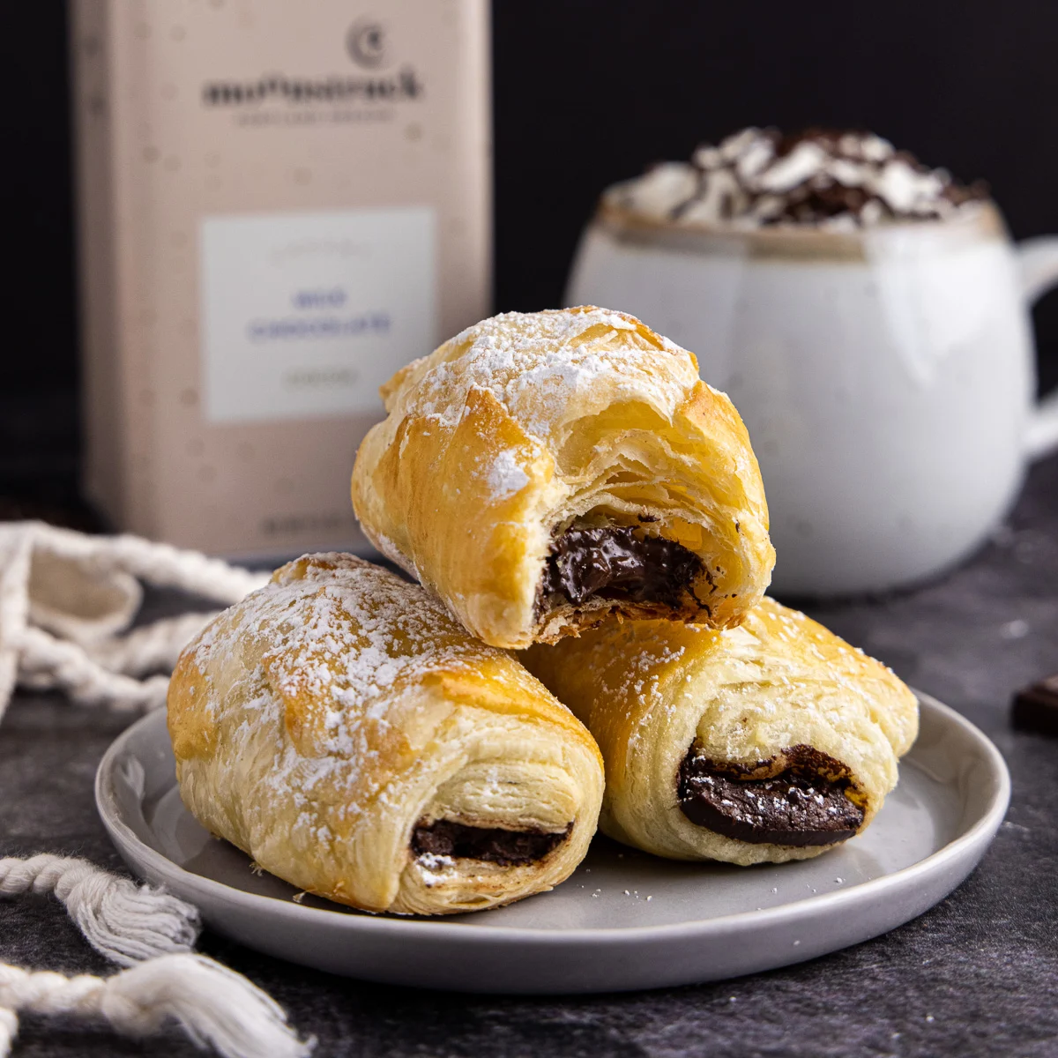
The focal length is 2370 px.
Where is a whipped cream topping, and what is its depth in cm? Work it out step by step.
Location: (797, 185)
Opposite edges: (607, 191), (984, 185)
Size in the image = sqrt((984 - 607)^2 + (191 - 185)^2) = 377 px
Real size ≈ 9.5 cm
Distance = focal length * real size / size in the image = 2370 * 9.5 / 377 = 59.7 cm
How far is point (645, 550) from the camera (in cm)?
42.7
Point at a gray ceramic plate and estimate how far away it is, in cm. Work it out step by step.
Location: (603, 890)
Opposite edges: (146, 878), (978, 859)
Size in the image = sqrt((978 - 146)^2 + (878 - 859)^2) = 832 px
Real size ≈ 14.5 cm
Distance = focal length * real size / size in the image = 2370 * 14.5 / 832 = 41.3 cm
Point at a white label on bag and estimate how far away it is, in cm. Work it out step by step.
Location: (313, 310)
Opposite edges: (203, 365), (434, 249)
Size in the image = sqrt((434 - 203)^2 + (365 - 249)^2) = 258 px
Real size ≈ 7.0 cm
Distance = focal length * real size / size in the image = 2370 * 7.0 / 258 = 64.3 cm
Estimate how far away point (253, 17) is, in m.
0.602
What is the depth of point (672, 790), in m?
0.427
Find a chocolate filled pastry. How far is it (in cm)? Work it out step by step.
Location: (377, 748)
Opposite edges: (181, 656), (587, 843)
Size in the image = sqrt((587 - 181)^2 + (843 - 656)^2) = 447 px
Real size ≈ 7.8 cm
Distance = focal length * real size / size in the image = 2370 * 7.8 / 447 = 41.4 cm
